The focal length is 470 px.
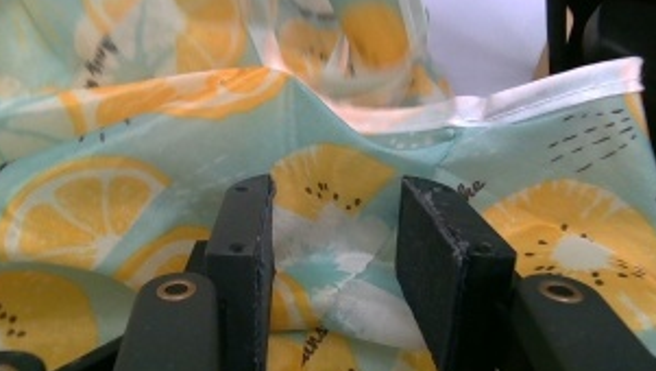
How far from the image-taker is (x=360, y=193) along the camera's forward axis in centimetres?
12.4

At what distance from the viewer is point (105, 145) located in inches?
4.00

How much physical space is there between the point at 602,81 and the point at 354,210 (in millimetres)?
69

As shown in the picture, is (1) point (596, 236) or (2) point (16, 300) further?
(1) point (596, 236)

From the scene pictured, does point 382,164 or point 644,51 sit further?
point 644,51

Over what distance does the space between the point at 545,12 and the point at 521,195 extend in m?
0.295

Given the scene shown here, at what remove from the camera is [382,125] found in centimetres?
13.4

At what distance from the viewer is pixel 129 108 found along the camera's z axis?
0.354 ft

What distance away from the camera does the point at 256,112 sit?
11.0 cm

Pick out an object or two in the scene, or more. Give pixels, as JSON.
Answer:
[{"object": "ribbon-edged hem", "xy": [484, 101]}]

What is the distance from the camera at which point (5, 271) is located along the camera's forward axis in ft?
0.311

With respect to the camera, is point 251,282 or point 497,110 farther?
point 497,110

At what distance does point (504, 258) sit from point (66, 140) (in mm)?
97

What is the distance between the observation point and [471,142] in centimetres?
12.9

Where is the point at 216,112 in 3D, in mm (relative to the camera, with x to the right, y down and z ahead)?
(-25, -16, 106)

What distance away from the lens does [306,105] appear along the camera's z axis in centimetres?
11.4

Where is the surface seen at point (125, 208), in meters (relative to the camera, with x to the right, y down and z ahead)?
(-0.046, 0.005, 0.105)
